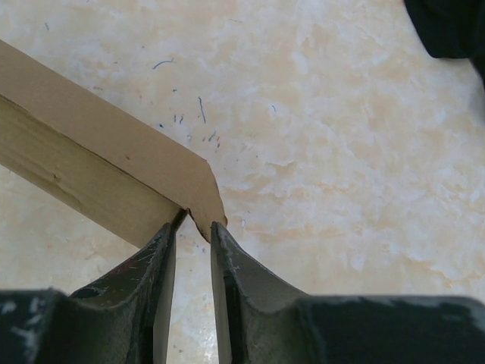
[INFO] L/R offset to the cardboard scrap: 72 mm left
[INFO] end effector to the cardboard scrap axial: 47 mm
